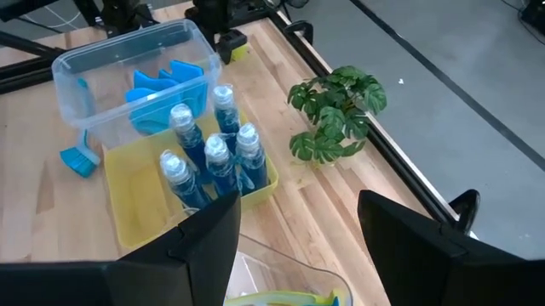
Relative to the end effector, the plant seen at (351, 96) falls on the right.
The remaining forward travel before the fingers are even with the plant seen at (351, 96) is 0.403m.
